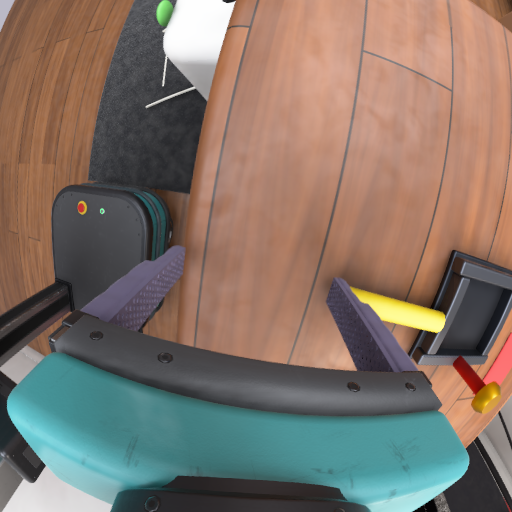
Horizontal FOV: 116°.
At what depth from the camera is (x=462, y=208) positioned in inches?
7.43

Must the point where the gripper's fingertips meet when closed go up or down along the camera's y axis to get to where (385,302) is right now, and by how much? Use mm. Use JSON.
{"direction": "down", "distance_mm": 24}

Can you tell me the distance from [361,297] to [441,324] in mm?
96

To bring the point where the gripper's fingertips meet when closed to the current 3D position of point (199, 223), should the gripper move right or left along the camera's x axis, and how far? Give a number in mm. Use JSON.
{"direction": "left", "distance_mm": 50}

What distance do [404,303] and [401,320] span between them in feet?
0.05

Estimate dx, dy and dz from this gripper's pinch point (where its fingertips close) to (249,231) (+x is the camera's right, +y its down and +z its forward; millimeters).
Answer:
(-7, -37, 4)

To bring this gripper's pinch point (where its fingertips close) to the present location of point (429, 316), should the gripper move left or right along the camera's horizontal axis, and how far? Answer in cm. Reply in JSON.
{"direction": "right", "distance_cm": 16.2}

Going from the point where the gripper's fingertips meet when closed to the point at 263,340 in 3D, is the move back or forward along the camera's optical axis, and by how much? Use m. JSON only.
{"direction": "forward", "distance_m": 0.034}

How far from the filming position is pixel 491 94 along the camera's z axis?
147mm

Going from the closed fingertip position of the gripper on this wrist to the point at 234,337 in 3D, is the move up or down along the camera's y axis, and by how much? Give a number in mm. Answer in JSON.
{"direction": "down", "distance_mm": 65}

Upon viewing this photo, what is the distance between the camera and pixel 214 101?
0.598ft

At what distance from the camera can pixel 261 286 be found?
225 millimetres

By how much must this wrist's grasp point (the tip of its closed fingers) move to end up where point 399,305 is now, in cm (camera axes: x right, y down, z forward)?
(12.7, 2.8, -0.9)

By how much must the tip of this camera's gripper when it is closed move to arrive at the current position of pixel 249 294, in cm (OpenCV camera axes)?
(-0.7, 1.9, 2.0)

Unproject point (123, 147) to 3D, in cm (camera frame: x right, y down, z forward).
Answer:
(-57.2, -46.9, 92.0)

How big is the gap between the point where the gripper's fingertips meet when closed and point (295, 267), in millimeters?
35

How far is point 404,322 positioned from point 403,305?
0.02 m

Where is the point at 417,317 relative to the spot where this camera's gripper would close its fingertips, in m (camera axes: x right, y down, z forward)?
(0.147, 0.040, -0.012)

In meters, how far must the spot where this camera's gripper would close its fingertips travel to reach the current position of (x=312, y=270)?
0.05

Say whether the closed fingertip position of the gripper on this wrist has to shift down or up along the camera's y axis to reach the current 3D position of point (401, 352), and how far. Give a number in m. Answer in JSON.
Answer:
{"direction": "down", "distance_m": 0.033}
